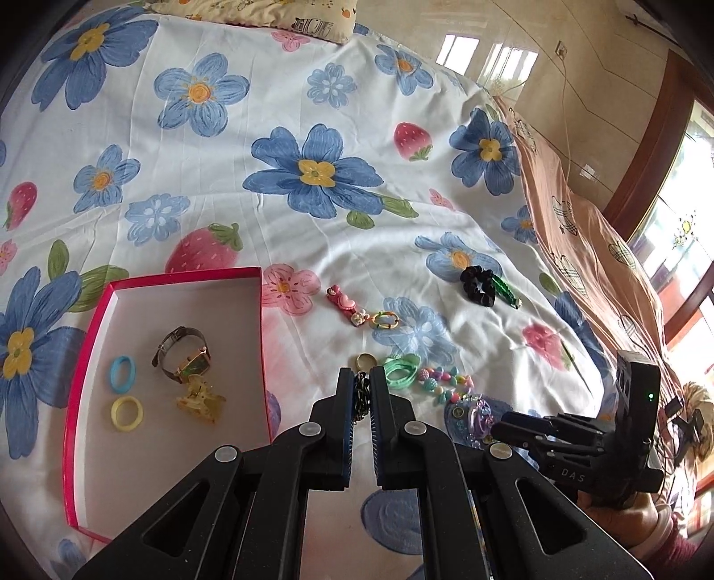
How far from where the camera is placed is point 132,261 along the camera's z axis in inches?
11.27

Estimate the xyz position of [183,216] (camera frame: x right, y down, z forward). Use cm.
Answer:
(-27.7, -13.9, 34.6)

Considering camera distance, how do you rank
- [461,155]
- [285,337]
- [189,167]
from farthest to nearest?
1. [461,155]
2. [189,167]
3. [285,337]

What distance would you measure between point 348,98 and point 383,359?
21.45 inches

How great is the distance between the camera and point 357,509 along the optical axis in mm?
172

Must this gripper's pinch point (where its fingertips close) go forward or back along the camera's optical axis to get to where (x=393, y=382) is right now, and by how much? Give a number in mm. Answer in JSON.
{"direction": "forward", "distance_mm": 132}

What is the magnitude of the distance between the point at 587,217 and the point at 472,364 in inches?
49.65

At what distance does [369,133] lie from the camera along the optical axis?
0.55m

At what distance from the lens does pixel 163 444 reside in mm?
170

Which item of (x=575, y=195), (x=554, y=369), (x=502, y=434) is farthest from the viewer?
(x=575, y=195)

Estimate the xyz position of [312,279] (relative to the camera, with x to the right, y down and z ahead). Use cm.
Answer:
(-6.1, -3.2, 33.9)

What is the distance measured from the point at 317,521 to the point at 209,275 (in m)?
0.27

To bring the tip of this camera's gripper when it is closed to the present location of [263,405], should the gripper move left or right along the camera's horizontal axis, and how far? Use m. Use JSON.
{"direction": "left", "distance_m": 0.085}

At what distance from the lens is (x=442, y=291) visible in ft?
1.26

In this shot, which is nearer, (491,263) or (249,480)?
(249,480)

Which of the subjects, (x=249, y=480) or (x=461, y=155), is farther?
(x=461, y=155)

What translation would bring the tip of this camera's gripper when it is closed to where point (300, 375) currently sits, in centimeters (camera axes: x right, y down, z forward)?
(-5.8, 3.2, 12.2)

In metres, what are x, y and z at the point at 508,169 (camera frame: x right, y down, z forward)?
(0.434, -0.402, 0.656)

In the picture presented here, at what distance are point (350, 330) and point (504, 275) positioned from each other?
0.35m

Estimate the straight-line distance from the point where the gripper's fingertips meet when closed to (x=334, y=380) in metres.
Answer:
0.14

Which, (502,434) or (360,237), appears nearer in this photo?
(502,434)

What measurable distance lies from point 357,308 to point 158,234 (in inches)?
12.74

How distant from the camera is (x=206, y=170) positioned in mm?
397

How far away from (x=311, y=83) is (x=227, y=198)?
306 millimetres

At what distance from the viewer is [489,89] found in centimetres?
69.5

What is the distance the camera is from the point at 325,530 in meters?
0.15

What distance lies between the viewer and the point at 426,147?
61.9 centimetres
